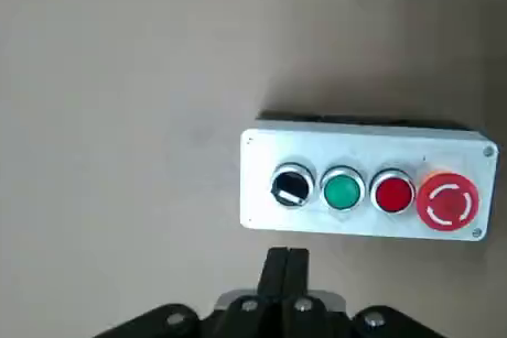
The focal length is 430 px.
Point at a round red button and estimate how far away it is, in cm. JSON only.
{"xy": [446, 198], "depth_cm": 26.5}
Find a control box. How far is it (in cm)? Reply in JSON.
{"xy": [410, 182], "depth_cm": 27.5}
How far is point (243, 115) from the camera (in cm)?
34.6
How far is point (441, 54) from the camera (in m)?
0.332
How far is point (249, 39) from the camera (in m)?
0.333
